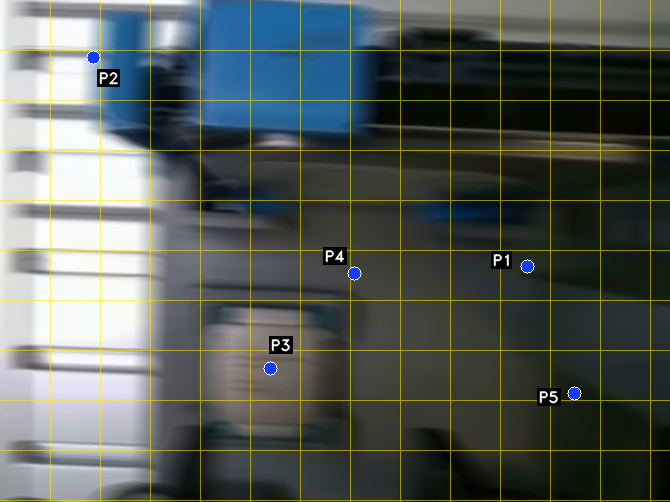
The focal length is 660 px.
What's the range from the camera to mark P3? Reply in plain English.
The picture puts mark P3 at a depth of 0.233 meters.

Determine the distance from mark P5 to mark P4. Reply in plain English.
The 3D distance between mark P5 and mark P4 comes to 0.096 meters.

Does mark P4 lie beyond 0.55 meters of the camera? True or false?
False

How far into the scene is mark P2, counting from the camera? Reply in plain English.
Along the camera's viewing axis, mark P2 is 0.246 meters out.

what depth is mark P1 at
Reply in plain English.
From the viewpoint of this photo, mark P1 is 0.256 meters away.

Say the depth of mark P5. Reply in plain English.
The distance between the lens and mark P5 is 0.260 meters.

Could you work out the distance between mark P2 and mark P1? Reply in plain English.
A straight line from mark P2 to mark P1 would be 0.185 meters long.

